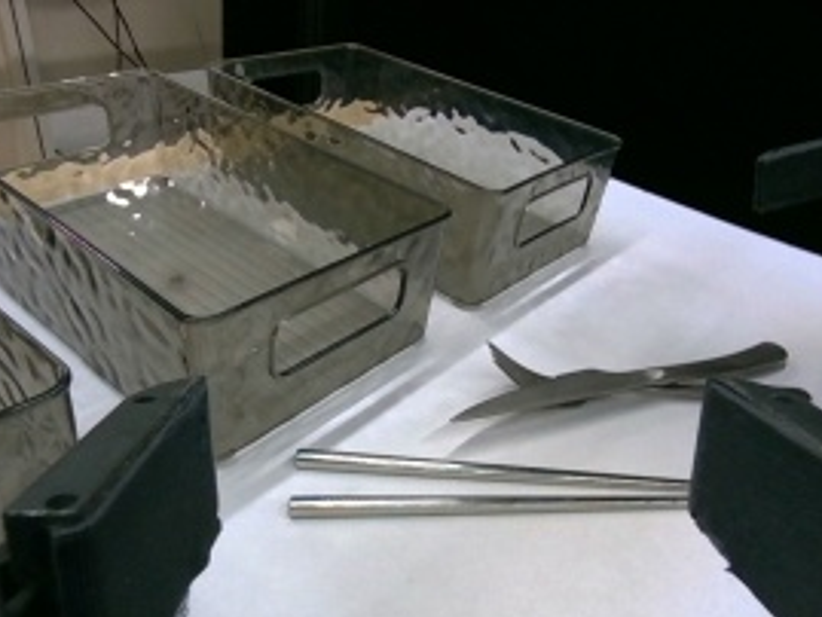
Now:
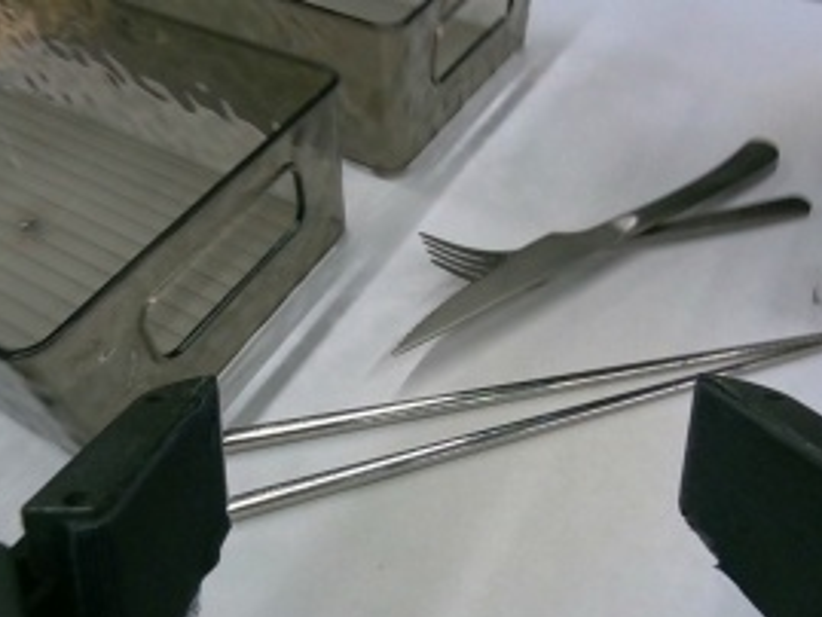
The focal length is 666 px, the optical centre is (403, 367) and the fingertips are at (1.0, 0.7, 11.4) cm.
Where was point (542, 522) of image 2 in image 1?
[553, 576]
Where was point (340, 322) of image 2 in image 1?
[407, 398]
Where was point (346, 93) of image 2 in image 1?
[447, 238]
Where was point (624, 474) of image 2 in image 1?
[630, 557]
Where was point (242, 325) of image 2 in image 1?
[331, 379]
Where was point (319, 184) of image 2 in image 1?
[416, 290]
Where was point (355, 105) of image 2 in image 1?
[452, 248]
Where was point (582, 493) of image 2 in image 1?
[591, 562]
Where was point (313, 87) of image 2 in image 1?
[431, 215]
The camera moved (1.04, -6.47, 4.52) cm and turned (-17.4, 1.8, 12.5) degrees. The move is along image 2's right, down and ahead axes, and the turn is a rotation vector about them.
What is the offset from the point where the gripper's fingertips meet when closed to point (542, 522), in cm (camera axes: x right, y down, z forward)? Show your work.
Match in image 1: (553, 576)
Lens distortion: small
Without the rotation = (553, 576) rotated by (17.4, -1.8, -12.5) degrees = (544, 335)
Disparity in y = 335 - 522 = -187 px
Pixels from centre = 335 - 367 = -32 px
Depth = (focal length * move down - pixels from centre * move ahead) / disparity = (666 * (-6.47) - (-32) * 4.52) / (-187) = (-4309.02 - (-144.64)) / (-187) = -4164.38 / (-187) = 22.3 cm
Right of the camera = (x - centre x) * depth / focal length = (542 - 403) * 22.3 / 666 = 4.7 cm
Down from the camera = (y - centre y) * depth / focal length = (522 - 367) * 22.3 / 666 = 5.2 cm
From the fingertips = (right, down, depth) - fingertips = (4.7, 5.2, 22.3) - (1.0, 0.7, 11.4) = (3.7, 4.5, 10.9) cm
Would closing now pinch that exact spot? no
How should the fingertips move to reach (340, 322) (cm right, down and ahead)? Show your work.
Match in image 1: (407, 398)
Lens distortion: small
Without the rotation = (407, 398) rotated by (17.4, -1.8, -12.5) degrees = (370, 194)
Disparity in y = 194 - 322 = -128 px
Pixels from centre = 194 - 367 = -173 px
Depth = (focal length * move down - pixels from centre * move ahead) / disparity = (666 * (-6.47) - (-173) * 4.52) / (-128) = (-4309.02 - (-781.96)) / (-128) = -3527.06 / (-128) = 27.6 cm
Right of the camera = (x - centre x) * depth / focal length = (340 - 403) * 27.6 / 666 = -2.6 cm
Down from the camera = (y - centre y) * depth / focal length = (322 - 367) * 27.6 / 666 = -1.9 cm
From the fingertips = (right, down, depth) - fingertips = (-2.6, -1.9, 27.6) - (1.0, 0.7, 11.4) = (-3.6, -2.6, 16.2) cm
Would closing now pinch that exact spot? no
